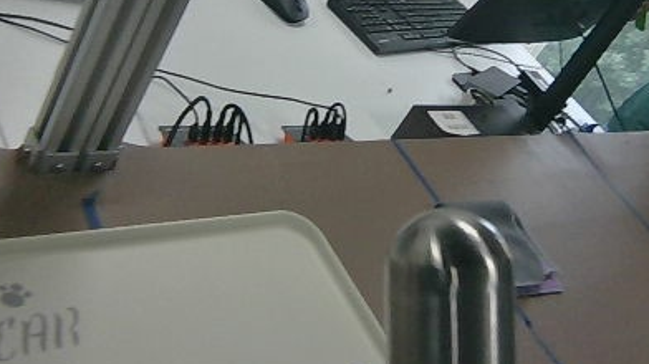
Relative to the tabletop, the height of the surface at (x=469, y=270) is 39.6 centimeters.
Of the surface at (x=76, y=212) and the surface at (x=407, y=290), the surface at (x=76, y=212) is lower.
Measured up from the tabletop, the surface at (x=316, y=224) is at 0.0 centimeters.
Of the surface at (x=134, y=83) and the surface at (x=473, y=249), the surface at (x=473, y=249) is higher.
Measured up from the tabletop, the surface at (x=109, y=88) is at 9.6 centimeters.
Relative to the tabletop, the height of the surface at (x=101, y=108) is 7.7 centimeters.
